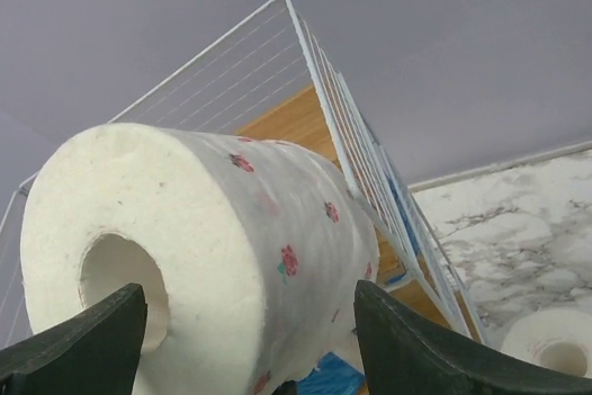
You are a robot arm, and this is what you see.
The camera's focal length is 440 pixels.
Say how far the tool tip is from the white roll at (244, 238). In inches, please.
1.5 inches
